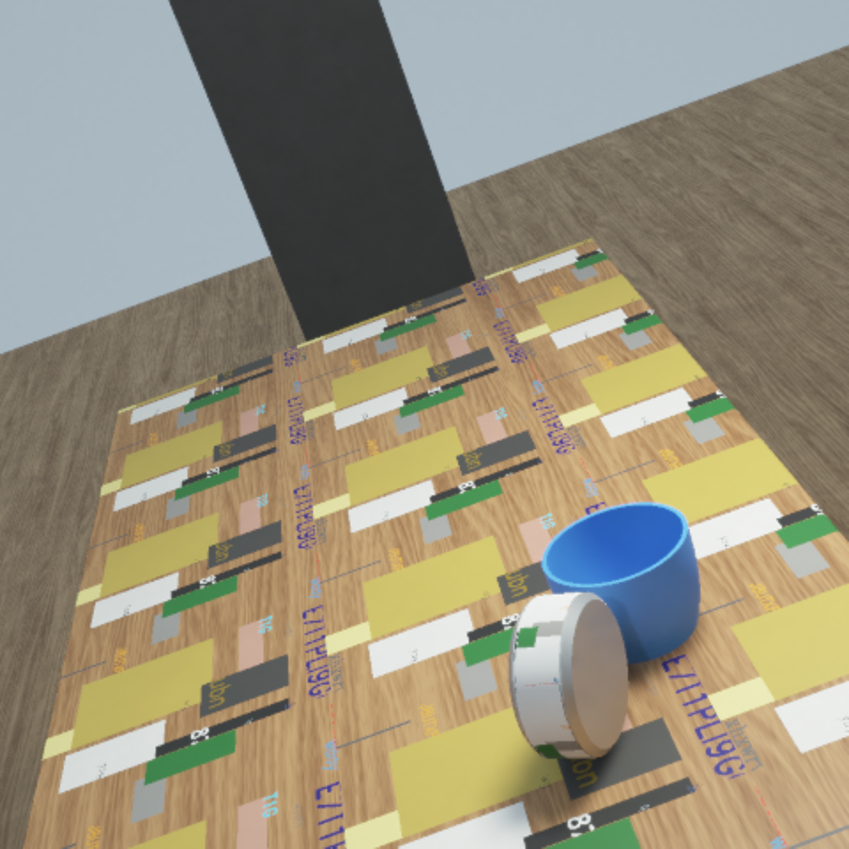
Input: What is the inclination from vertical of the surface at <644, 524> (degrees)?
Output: ~2 degrees
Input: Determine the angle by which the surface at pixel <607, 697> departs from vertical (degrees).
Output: ~0 degrees
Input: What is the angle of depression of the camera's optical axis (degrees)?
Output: ~22 degrees
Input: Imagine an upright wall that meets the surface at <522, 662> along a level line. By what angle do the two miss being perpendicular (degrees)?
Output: ~43 degrees
